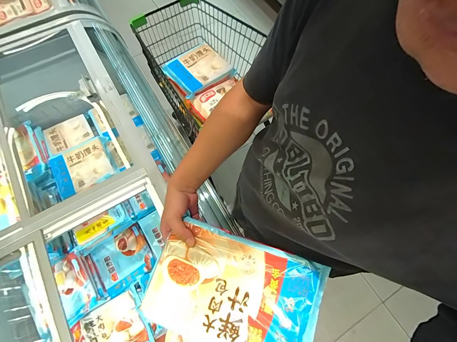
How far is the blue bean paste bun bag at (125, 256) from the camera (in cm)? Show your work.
Edges: (98, 274), (149, 246)
Physical size ≈ 22.8 cm
Size in the image = √((149 − 98)² + (274 − 246)²) = 58 px
Focal length ≈ 230 px
Distance from the camera = focal length × physical size ÷ size in the image = 230 × 22.8 ÷ 58 = 90.4 cm
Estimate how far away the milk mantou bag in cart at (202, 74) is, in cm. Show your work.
Edges: (162, 66), (234, 72)
Physical size ≈ 33.0 cm
Size in the image = √((234 − 162)² + (72 − 66)²) = 72 px
Distance from the camera = focal length × physical size ÷ size in the image = 230 × 33.0 ÷ 72 = 105.4 cm
